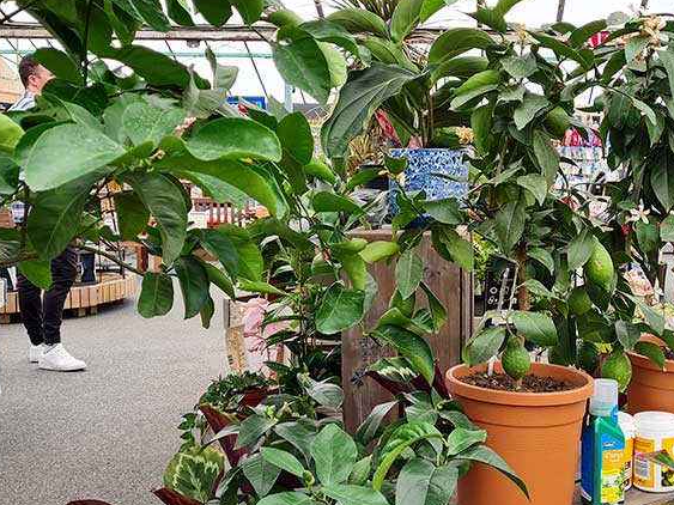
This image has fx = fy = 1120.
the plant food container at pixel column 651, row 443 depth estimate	6.5 ft.
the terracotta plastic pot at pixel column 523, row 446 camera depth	5.9 ft.
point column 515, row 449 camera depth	5.9 ft.
